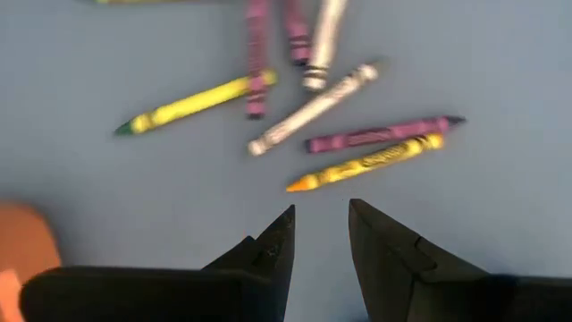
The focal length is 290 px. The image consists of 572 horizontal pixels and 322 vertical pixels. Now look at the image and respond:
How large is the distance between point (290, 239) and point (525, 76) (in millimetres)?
178

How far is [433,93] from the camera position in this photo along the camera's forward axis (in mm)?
165

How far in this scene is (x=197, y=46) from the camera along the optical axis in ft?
0.504

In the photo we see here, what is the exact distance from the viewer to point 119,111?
0.156m

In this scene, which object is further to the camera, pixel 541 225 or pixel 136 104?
pixel 541 225

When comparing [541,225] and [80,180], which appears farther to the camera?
[541,225]

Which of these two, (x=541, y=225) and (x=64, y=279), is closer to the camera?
(x=64, y=279)

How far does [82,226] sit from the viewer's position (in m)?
0.163

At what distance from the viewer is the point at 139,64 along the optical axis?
153 millimetres

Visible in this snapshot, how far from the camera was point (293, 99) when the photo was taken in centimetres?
16.1

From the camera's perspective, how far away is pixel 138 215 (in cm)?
16.4

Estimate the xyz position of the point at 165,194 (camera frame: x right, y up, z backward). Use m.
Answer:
(-0.069, -0.017, -0.163)

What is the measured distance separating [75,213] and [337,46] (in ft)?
0.569

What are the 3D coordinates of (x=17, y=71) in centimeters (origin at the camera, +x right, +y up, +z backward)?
(-14.1, 4.8, -15.0)

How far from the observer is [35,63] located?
0.491ft

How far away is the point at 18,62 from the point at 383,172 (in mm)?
206

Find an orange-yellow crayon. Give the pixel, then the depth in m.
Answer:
[366, 163], 0.162 m

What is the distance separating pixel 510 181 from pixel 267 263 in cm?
18.2
